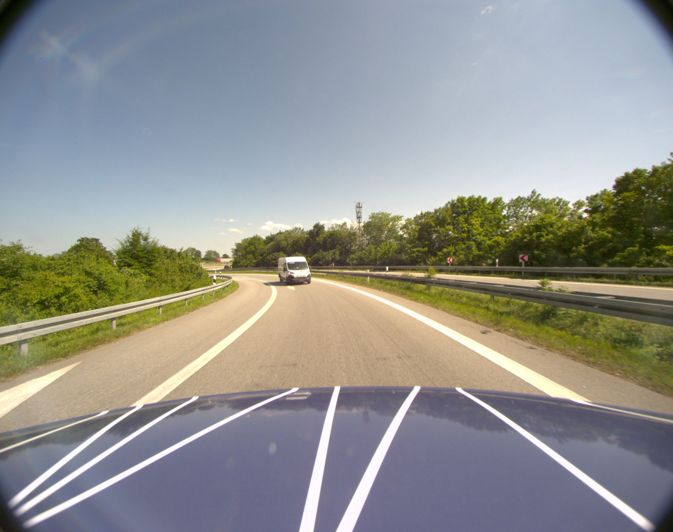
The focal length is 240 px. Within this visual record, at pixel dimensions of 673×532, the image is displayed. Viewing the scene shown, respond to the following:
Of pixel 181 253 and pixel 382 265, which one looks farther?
pixel 382 265

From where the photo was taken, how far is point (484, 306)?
763cm

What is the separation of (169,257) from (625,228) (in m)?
36.8

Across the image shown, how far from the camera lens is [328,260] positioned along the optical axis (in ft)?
166

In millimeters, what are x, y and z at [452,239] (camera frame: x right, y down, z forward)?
(14838, -3824, 30666)

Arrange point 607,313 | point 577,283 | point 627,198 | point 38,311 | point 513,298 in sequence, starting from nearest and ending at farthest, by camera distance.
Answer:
point 607,313, point 513,298, point 38,311, point 577,283, point 627,198

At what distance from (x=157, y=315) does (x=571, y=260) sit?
23.0 meters

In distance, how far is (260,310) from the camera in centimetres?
967

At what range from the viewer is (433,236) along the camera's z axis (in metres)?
37.7

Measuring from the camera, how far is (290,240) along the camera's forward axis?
72.9 metres

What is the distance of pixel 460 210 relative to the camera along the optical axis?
105 ft

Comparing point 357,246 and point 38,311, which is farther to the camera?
point 357,246

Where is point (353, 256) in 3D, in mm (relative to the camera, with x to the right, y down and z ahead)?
(2905, -2240, 44271)

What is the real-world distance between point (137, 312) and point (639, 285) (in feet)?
65.8

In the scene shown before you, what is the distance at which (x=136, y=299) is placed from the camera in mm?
11154

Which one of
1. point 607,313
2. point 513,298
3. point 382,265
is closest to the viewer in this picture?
point 607,313

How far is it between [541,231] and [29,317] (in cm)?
2898

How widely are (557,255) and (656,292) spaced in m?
6.49

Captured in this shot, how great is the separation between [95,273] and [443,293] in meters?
15.4

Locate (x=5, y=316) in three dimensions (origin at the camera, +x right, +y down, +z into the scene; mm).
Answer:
(-9092, 1292, 6466)

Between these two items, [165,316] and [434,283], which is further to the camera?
[434,283]

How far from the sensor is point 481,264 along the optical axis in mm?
21145

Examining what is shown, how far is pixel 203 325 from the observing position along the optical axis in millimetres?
7487
